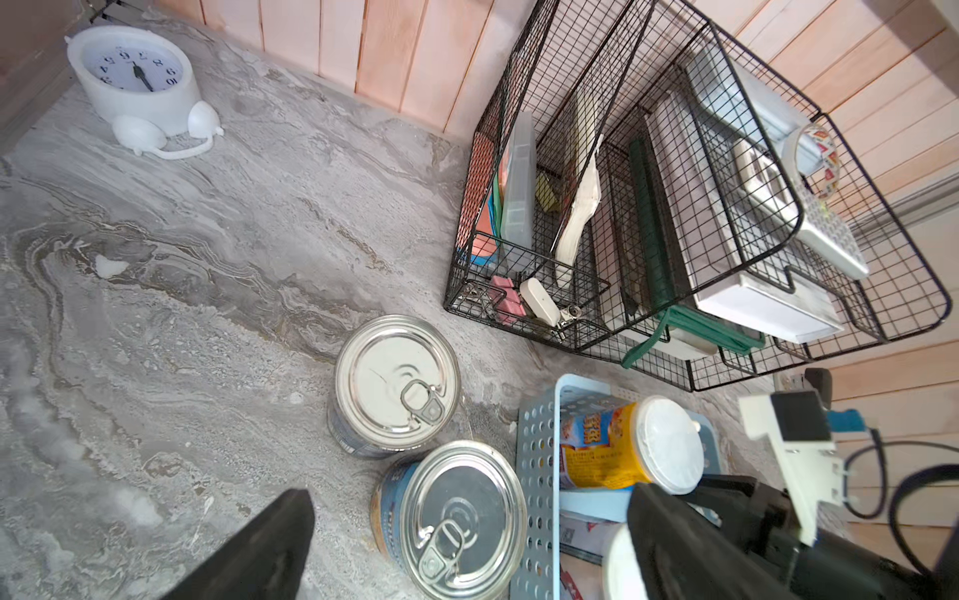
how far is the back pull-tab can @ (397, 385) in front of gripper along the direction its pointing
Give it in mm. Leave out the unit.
117
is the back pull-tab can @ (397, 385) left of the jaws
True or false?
true
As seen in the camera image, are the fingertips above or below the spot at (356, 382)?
below
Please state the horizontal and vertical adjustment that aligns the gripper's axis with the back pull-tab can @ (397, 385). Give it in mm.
left: 49 / down: 58
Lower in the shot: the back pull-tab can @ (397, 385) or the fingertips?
the fingertips
